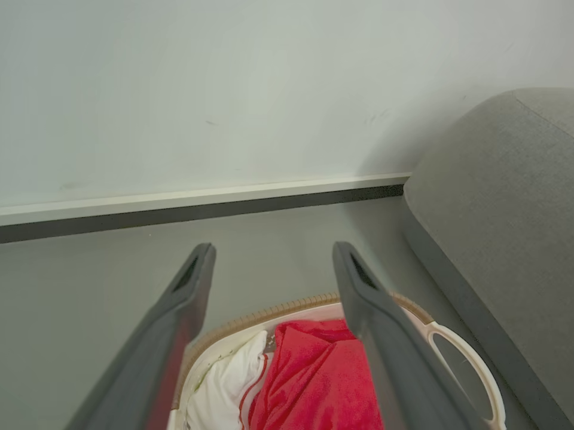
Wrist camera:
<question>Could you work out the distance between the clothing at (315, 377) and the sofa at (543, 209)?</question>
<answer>34.0 cm</answer>
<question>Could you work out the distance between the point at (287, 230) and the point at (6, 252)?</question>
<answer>47.0 cm</answer>
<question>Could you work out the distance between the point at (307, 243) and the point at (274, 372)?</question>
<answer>32.4 cm</answer>
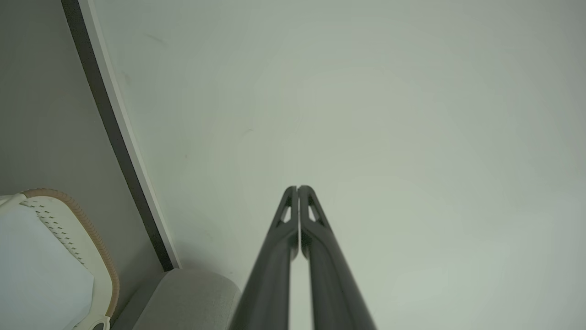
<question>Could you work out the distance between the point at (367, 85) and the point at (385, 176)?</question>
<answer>25.6 cm</answer>
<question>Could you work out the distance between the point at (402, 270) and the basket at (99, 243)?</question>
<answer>89.6 cm</answer>
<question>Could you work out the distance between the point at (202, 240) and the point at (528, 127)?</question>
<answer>100.5 cm</answer>
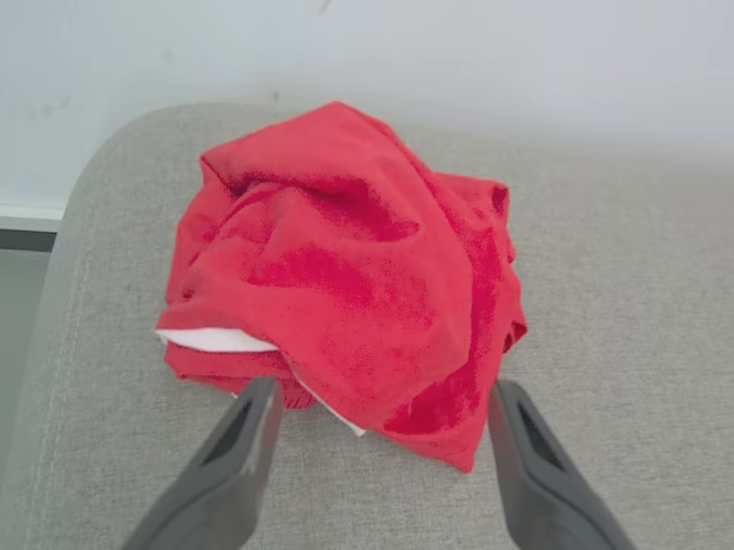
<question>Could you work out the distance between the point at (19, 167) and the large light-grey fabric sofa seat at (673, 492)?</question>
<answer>61.0 cm</answer>
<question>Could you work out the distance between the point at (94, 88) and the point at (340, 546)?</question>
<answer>44.1 cm</answer>
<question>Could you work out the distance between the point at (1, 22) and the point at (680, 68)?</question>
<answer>53.8 cm</answer>
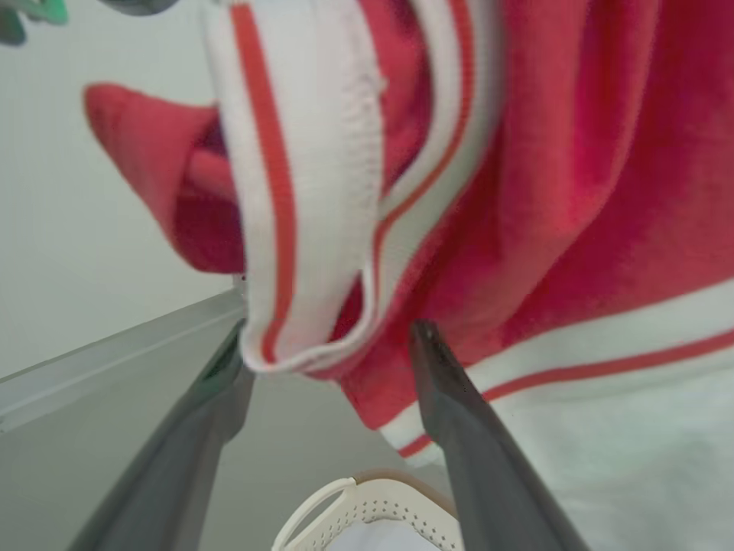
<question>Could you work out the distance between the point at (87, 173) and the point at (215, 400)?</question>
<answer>66.3 cm</answer>
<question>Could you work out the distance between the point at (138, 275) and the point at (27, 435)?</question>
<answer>32.9 cm</answer>
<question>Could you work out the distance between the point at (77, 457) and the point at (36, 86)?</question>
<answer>55.4 cm</answer>
